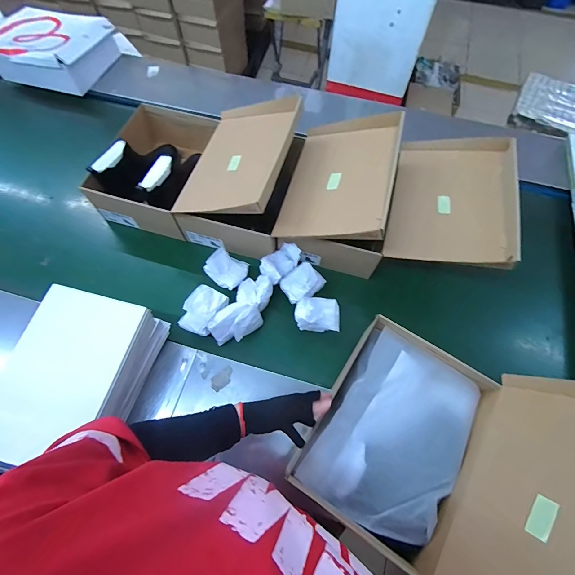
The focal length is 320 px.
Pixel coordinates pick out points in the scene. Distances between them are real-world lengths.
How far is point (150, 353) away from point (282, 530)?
1.638 ft

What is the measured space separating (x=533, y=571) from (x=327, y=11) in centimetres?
206.4

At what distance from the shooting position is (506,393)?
548mm

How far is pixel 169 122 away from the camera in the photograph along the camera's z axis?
1.01 meters

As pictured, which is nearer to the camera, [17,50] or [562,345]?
[562,345]

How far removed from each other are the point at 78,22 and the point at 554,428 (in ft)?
5.66

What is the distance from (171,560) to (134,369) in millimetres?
475

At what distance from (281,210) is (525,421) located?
2.011 ft

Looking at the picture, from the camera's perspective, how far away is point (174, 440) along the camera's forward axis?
451mm

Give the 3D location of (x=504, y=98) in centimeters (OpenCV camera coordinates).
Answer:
(146.4, -127.9, 213.6)

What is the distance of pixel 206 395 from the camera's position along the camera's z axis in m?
0.68

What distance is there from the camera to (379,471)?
0.55m

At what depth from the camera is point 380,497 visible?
1.746 ft

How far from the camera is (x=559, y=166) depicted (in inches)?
39.09

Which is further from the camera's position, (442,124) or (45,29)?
(442,124)

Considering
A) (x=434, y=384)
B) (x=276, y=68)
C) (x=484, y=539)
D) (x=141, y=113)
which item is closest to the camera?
(x=484, y=539)

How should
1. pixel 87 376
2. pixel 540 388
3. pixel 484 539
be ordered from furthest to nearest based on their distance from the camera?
pixel 87 376
pixel 540 388
pixel 484 539

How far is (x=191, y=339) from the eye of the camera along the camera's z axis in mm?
765

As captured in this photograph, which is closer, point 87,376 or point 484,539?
point 484,539

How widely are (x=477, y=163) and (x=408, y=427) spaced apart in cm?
67.5

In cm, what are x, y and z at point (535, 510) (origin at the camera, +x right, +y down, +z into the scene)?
(33.8, 30.3, 43.1)

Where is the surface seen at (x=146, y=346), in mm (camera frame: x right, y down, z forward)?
(-286, 120, 640)

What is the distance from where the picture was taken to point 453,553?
1.532 feet
